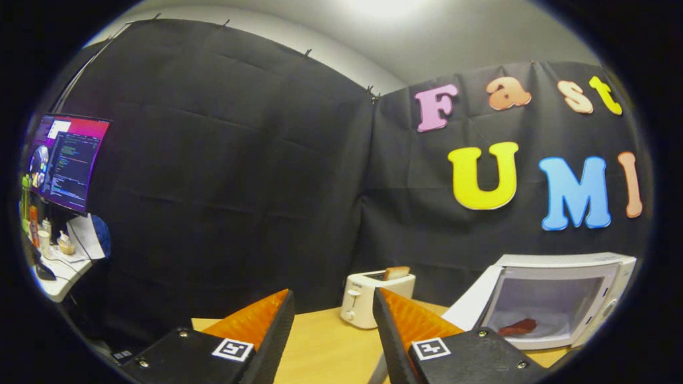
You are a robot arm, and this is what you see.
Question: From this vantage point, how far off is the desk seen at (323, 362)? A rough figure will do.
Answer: about 29 centimetres

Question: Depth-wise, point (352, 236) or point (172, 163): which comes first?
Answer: point (172, 163)

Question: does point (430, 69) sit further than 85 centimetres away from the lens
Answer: yes

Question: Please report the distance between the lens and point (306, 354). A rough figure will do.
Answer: about 31 centimetres

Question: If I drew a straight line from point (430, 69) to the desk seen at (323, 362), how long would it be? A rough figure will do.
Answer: about 297 centimetres

